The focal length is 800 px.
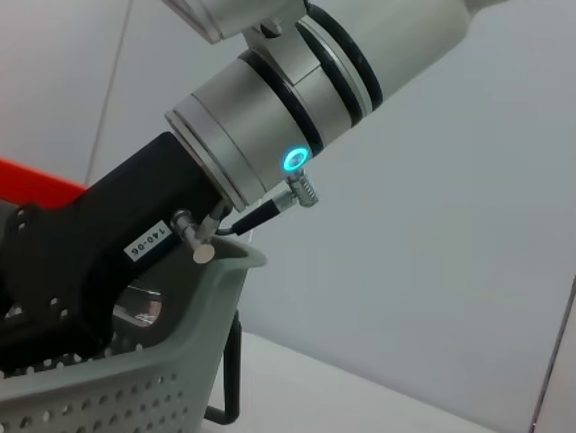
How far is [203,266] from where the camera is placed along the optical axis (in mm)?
433

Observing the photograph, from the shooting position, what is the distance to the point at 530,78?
0.93 metres

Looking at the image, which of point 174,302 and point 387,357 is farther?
point 387,357

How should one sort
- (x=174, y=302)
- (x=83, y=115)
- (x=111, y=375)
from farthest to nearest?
(x=83, y=115), (x=174, y=302), (x=111, y=375)

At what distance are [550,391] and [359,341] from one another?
0.22 metres

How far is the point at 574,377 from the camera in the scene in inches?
35.95

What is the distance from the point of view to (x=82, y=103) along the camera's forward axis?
0.65 meters

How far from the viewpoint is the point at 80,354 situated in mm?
367

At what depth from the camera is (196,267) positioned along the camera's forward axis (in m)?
0.43

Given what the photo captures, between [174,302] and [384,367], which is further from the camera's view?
[384,367]

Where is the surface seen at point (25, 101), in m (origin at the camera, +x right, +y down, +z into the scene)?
(-0.195, -0.085, 0.592)

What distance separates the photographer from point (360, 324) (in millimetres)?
1000

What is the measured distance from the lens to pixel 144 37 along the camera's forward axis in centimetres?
69.7

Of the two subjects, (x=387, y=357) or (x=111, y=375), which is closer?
(x=111, y=375)

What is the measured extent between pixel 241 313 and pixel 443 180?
0.32m

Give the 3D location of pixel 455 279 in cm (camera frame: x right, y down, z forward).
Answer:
(19.8, 7.5, 95.9)

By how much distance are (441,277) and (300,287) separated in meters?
0.18

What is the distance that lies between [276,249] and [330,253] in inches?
2.91

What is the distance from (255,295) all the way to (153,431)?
0.70 m

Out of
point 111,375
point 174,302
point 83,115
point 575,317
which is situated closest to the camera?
point 111,375

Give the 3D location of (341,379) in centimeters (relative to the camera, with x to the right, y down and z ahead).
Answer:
(6.2, 19.0, 94.3)

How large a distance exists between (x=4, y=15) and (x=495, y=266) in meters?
0.62

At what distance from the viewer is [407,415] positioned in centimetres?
88.0
